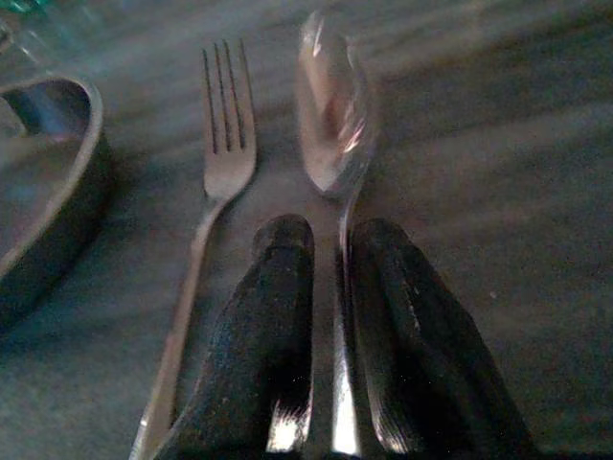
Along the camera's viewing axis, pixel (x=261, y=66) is 0.180 metres out.
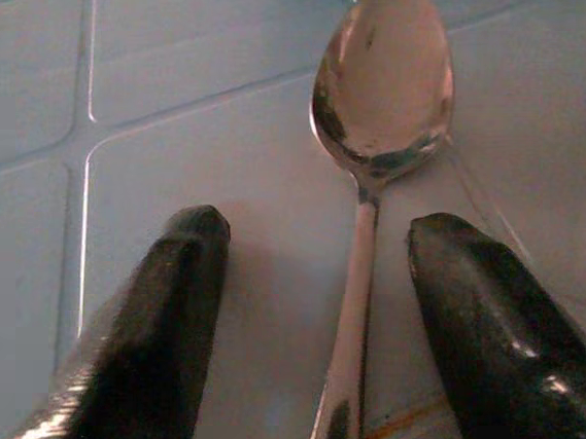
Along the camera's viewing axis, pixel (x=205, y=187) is 0.113 metres out.
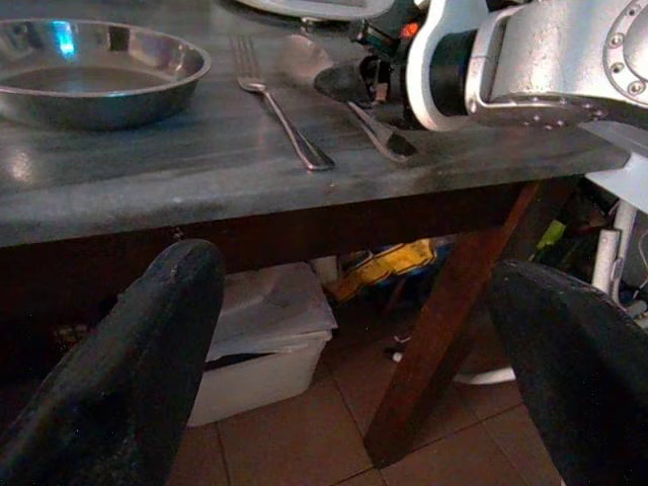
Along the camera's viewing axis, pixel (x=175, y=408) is 0.072 metres out.
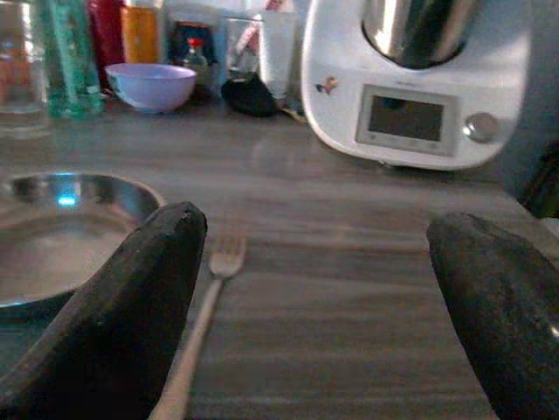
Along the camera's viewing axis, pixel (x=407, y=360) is 0.195 metres out.
